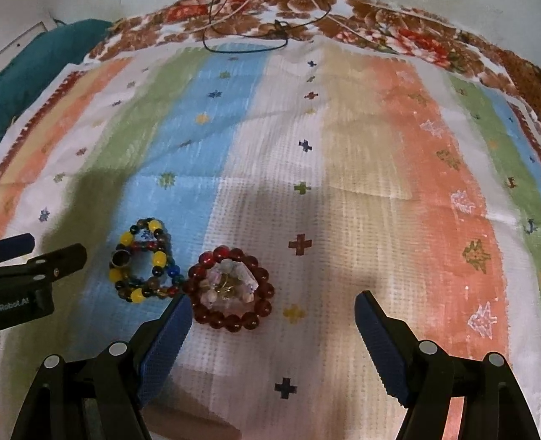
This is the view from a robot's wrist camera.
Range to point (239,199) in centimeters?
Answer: ~24.0 centimetres.
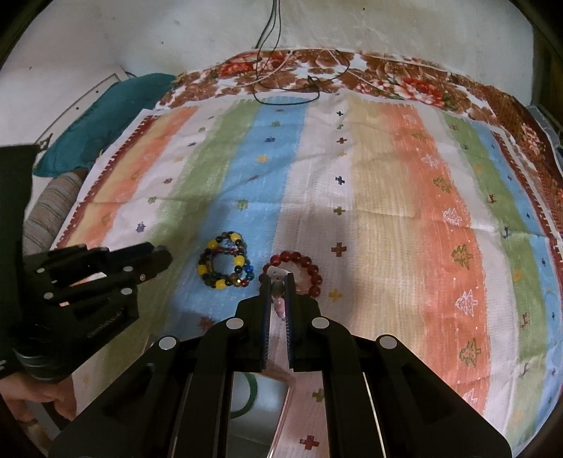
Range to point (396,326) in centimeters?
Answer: ~19.6 centimetres.
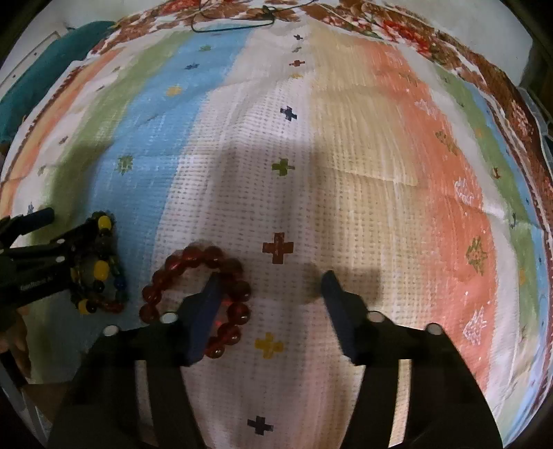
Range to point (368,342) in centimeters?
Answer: ~6.5 centimetres.
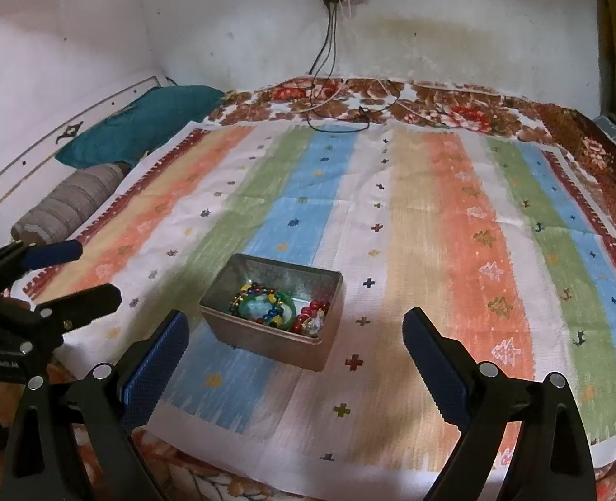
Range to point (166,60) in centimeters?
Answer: ~101.8 centimetres.
